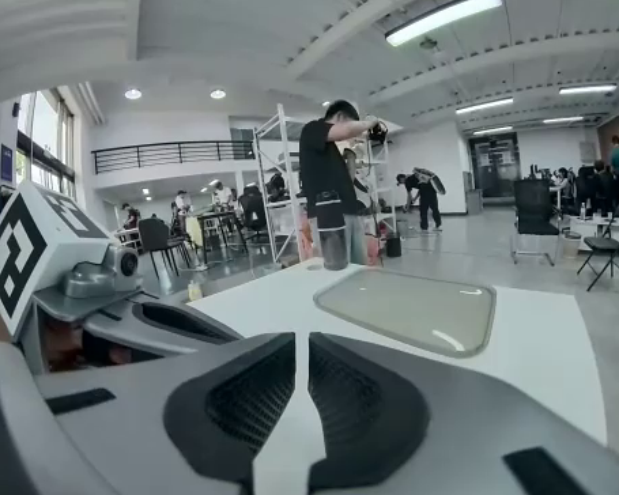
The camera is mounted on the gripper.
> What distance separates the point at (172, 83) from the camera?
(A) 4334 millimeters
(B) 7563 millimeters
(A)
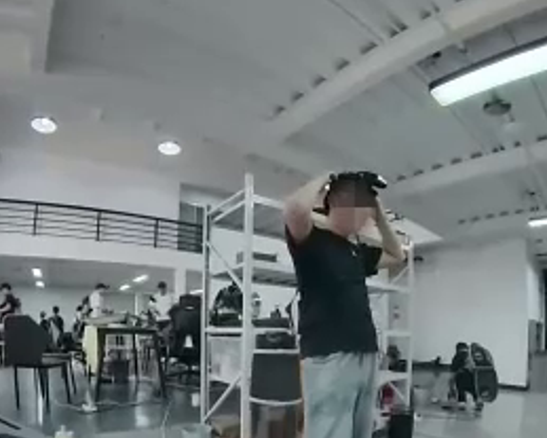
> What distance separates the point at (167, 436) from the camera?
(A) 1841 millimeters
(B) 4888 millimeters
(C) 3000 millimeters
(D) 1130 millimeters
(A)
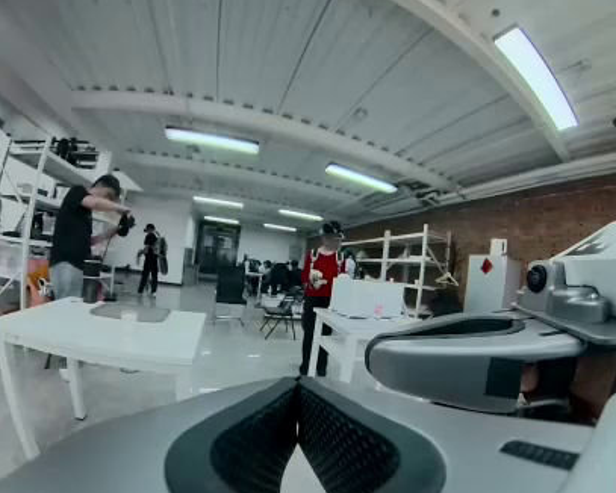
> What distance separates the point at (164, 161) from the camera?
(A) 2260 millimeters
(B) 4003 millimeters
(B)
